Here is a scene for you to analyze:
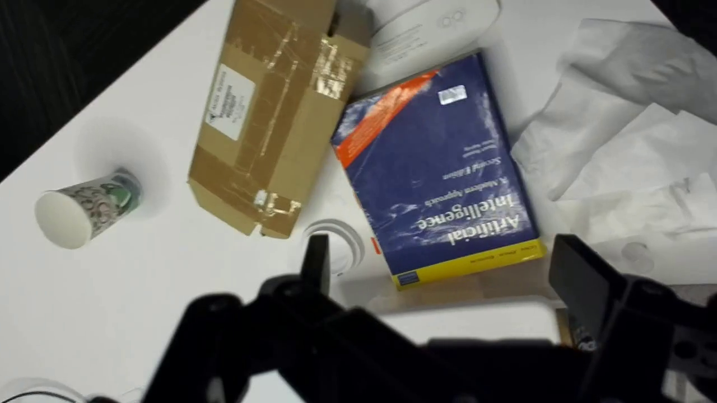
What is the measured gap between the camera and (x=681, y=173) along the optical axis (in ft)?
1.19

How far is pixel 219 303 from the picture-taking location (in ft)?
0.35

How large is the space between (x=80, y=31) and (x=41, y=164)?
106.9cm

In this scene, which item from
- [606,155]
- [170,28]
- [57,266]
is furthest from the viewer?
[170,28]

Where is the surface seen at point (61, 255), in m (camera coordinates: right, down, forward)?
(-0.515, 0.089, 0.704)

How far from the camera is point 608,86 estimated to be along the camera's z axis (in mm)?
404

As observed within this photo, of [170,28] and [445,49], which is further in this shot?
[170,28]

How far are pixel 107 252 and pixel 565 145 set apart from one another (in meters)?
0.69

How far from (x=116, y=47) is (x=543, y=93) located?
1504 mm

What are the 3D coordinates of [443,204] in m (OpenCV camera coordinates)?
(0.092, 0.001, 0.468)

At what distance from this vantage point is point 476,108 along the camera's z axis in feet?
1.39

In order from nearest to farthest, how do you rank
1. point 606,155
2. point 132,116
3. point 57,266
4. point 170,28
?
point 606,155, point 132,116, point 57,266, point 170,28

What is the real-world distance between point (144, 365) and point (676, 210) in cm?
84.7

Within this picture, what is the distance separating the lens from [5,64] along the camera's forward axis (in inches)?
61.45

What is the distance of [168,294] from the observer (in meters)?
0.68

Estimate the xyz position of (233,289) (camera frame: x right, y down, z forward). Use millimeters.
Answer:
(-203, 135, 647)

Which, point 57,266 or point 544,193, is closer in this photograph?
point 544,193

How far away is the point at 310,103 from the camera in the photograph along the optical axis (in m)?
0.45

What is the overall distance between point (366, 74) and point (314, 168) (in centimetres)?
12.4

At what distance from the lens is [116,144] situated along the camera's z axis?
1.964 ft

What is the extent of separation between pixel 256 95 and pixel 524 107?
0.976 feet

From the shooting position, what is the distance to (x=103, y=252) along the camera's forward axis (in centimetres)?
68.0
